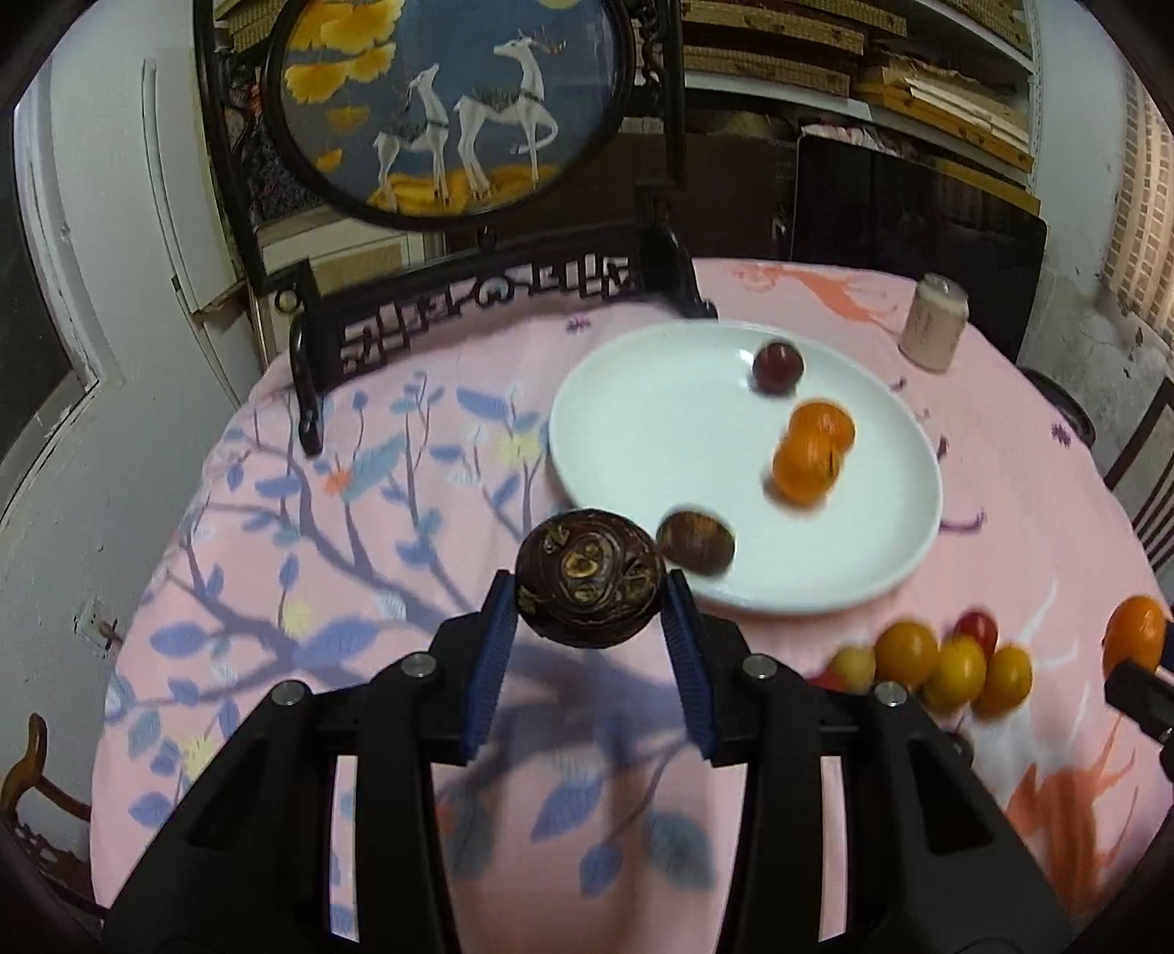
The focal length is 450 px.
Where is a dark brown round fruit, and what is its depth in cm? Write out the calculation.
Pixel: (588, 571)
Edges: (516, 578), (663, 578)
Size in pixels = 663 - 516 = 147 px
Physical size ≈ 3.8 cm
Depth = focal length * physical size / size in pixels = 450 * 3.8 / 147 = 11.6 cm
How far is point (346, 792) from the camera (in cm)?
14.5
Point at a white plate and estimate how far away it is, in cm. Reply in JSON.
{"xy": [658, 425], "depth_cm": 30.5}
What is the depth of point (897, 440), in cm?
26.6
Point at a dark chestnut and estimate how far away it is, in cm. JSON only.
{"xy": [776, 362], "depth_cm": 30.6}
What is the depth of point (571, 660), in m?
0.197
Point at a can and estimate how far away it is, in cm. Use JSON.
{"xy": [939, 312], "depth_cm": 32.2}
